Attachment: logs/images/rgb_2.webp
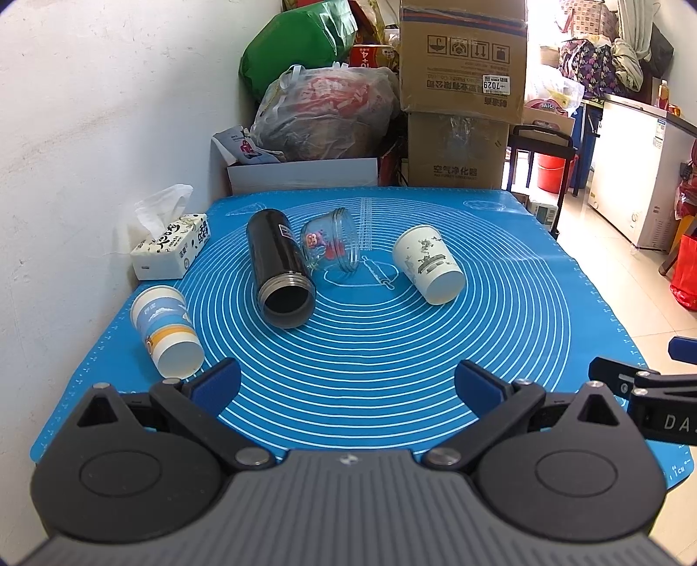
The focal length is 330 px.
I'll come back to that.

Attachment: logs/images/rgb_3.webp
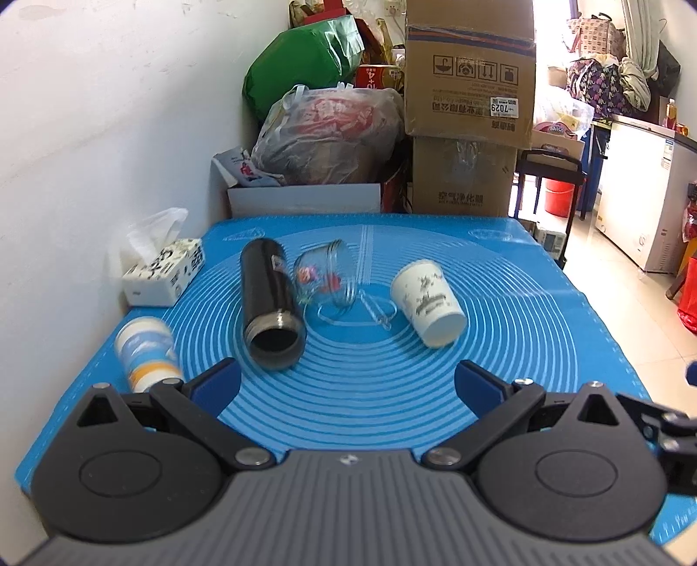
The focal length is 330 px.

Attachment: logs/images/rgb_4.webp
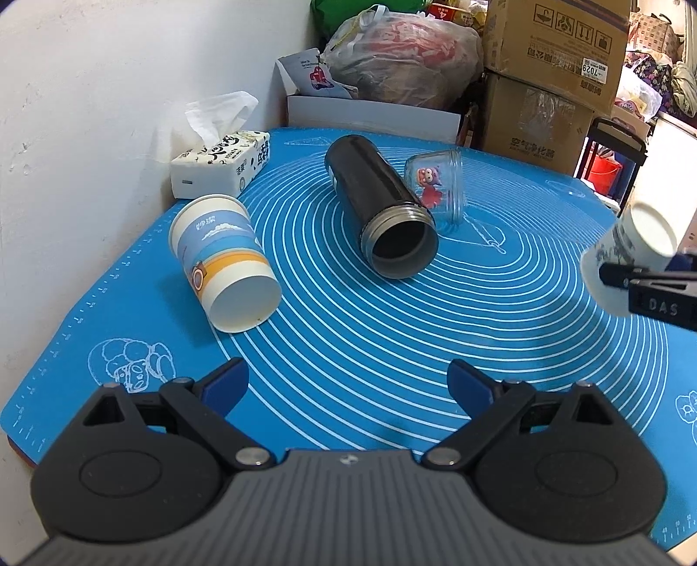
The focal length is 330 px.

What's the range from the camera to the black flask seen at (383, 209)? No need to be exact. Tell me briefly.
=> 0.23m, roughly.
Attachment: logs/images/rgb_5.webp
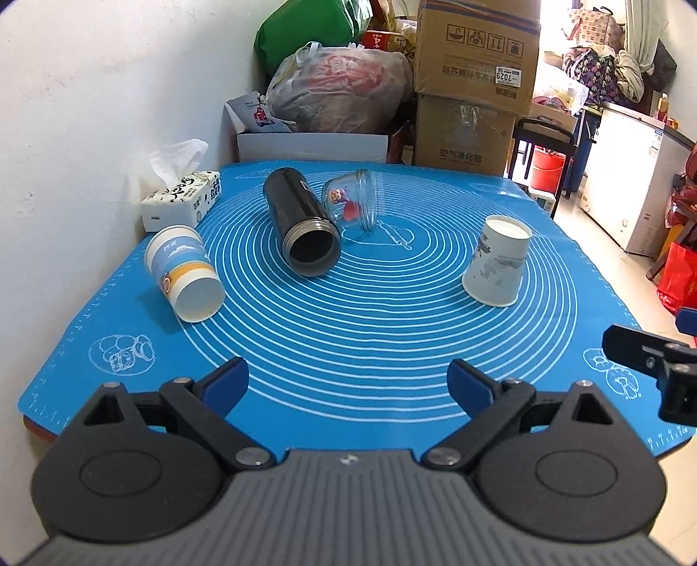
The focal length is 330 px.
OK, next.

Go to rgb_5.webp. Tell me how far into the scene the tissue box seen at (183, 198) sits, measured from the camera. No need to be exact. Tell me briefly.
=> Approximately 0.40m.
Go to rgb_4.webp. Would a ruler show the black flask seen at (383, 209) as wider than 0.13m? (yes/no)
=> No.
